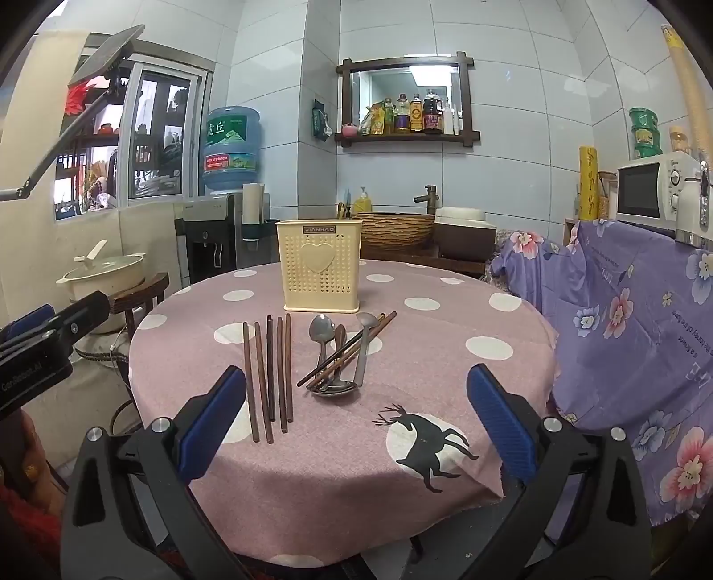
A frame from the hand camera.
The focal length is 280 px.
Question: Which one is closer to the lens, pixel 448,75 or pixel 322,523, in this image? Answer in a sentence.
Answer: That would be pixel 322,523.

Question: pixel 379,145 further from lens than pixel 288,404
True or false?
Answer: True.

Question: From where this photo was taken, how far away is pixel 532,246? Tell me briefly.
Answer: Somewhere near 31.6 inches.

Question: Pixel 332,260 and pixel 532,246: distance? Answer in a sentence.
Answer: The distance is about 29.7 inches.

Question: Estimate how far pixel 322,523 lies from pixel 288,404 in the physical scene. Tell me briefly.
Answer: ~4.7 inches

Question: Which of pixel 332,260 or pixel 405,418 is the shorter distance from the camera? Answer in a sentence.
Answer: It's pixel 405,418.

